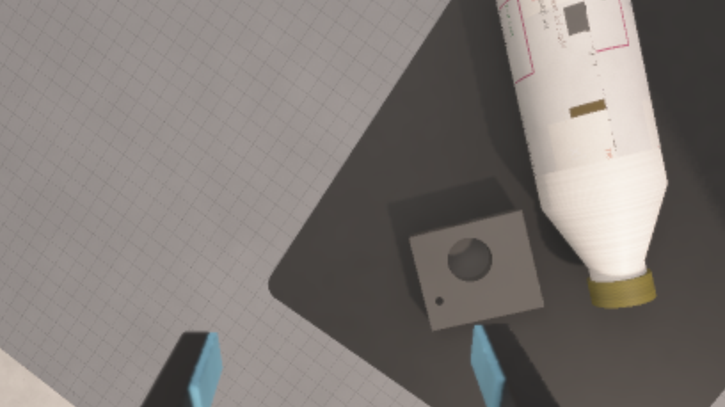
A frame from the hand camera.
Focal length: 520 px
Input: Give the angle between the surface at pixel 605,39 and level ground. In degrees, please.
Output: 12°.
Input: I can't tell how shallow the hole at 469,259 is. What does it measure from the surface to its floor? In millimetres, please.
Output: 14 mm.
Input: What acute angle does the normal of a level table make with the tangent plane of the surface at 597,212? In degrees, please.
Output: 56°.
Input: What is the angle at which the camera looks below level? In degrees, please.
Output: 84°.
